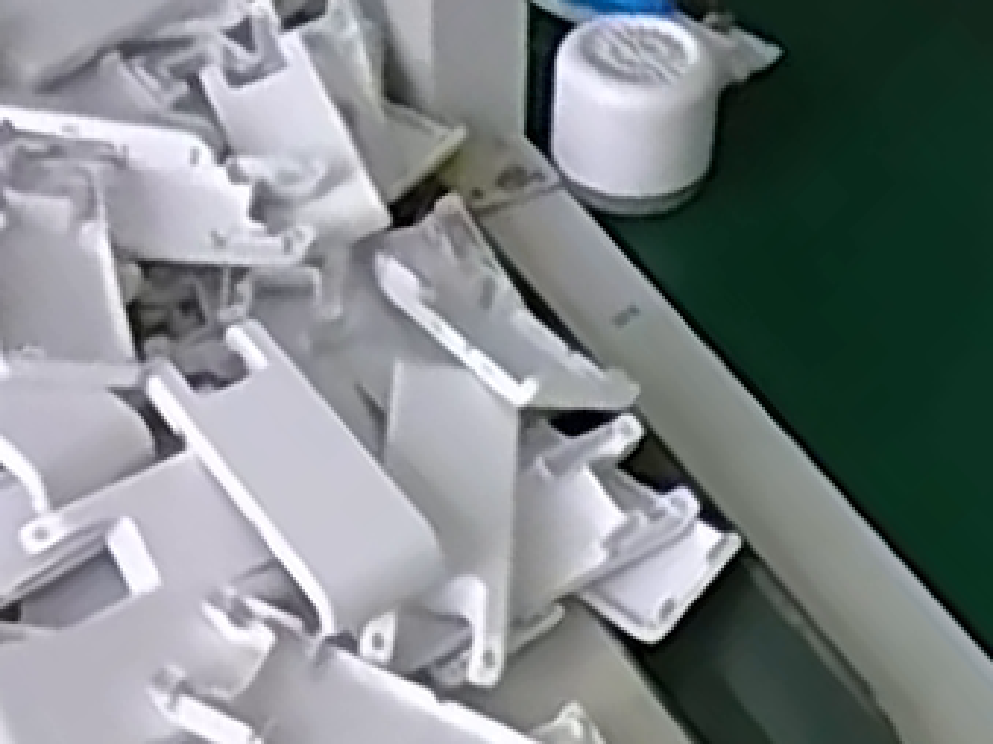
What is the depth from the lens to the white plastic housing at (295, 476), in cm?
53.1
